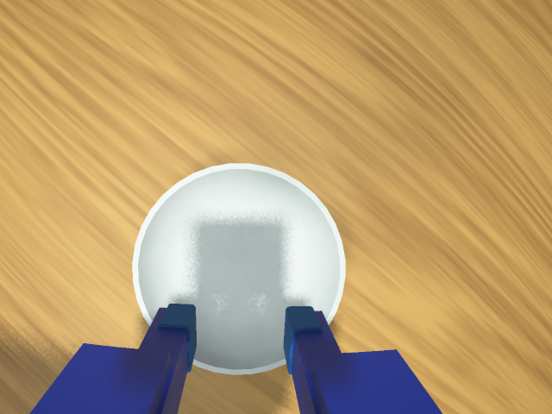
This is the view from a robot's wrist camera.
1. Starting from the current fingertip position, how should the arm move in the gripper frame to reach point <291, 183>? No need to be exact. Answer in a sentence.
I'd say 3cm to the right, 3cm up and 9cm forward.
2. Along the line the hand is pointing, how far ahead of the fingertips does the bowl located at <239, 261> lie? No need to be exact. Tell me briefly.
About 10cm along the axis.
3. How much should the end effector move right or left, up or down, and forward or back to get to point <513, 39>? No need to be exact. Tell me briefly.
23cm to the right, 15cm up and 16cm forward to reach point <513, 39>.
